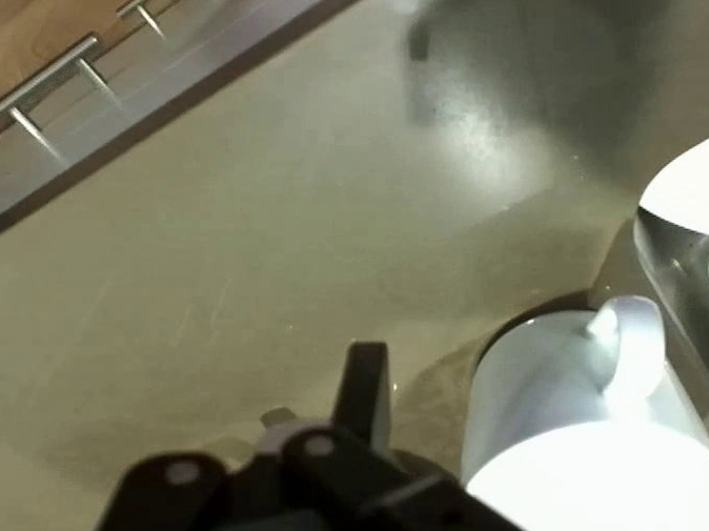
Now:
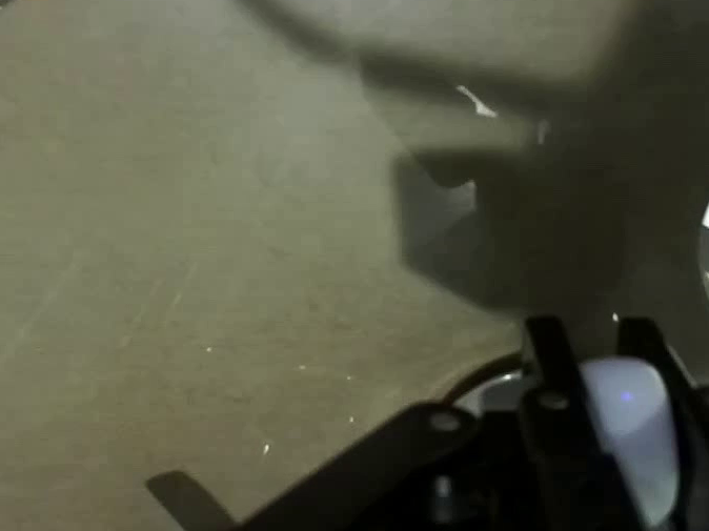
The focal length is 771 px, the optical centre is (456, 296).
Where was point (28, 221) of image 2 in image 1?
[195, 234]
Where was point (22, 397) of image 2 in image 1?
[178, 357]
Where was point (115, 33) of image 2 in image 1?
[261, 114]
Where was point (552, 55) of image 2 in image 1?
[535, 117]
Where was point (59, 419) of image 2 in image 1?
[202, 372]
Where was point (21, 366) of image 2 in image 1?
[180, 334]
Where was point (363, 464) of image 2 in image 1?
on the gripper
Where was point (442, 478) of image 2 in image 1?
on the gripper
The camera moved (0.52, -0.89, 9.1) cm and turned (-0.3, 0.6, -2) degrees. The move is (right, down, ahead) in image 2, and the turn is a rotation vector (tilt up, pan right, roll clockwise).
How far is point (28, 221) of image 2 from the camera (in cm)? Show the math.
In image 1: (195, 234)
Lens distortion: small
Without the rotation = (195, 234) rotated by (0.3, -0.6, 2) degrees = (188, 220)
Parallax in x = 188 - 28 = 160 px
Pixels from centre = 188 - 456 = -268 px
Depth = (focal length · move right - pixels from centre · move ahead) / parallax = (771 · 0.52 - (-268) · 9.1) / 160 = (400.92 - (-2438.8)) / 160 = 2839.72 / 160 = 17.7 cm
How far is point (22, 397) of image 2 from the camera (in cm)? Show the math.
In image 1: (178, 357)
Lens distortion: small
Without the rotation = (178, 357) rotated by (0.3, -0.6, 2) degrees = (167, 343)
Parallax in x = 167 - 22 = 145 px
Pixels from centre = 167 - 456 = -289 px
Depth = (focal length · move right - pixels from centre · move ahead) / parallax = (771 · 0.52 - (-289) · 9.1) / 145 = (400.92 - (-2629.9)) / 145 = 3030.82 / 145 = 20.9 cm
